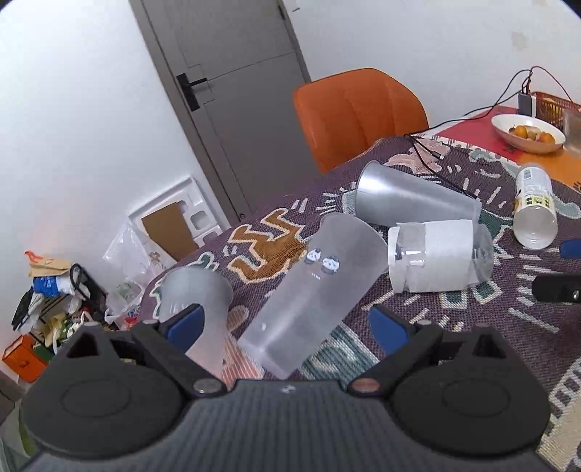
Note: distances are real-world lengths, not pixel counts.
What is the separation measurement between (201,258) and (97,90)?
1.372 metres

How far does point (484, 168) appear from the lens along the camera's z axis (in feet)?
1.214

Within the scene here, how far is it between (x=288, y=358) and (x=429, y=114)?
1.213 m

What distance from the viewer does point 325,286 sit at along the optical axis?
230mm

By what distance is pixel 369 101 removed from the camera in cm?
76.7

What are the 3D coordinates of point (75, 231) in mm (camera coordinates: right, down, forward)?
(-1276, -73, 1258)

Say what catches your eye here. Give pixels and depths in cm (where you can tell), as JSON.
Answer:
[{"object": "large frosted cup", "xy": [410, 196], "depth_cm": 28.5}, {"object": "orange chair", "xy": [356, 113], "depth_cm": 77.4}, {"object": "white-sleeved clear cup", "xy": [436, 254]}, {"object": "lemon-label cup", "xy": [534, 207]}, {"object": "patterned tablecloth", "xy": [484, 312], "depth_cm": 20.7}]

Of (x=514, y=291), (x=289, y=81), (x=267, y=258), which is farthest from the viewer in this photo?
(x=289, y=81)

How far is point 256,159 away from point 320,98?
1.004 meters

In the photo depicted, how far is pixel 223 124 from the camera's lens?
1.459 m

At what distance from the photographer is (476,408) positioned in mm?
42

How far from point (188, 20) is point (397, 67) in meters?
1.163

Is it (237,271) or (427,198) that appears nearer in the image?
(427,198)

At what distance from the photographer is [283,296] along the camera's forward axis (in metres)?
0.230

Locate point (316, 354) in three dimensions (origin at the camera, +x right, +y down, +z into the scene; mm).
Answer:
(27, 104, 239)

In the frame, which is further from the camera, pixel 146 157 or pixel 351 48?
pixel 146 157

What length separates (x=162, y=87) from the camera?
1.206 meters

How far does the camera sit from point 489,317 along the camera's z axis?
0.201 meters
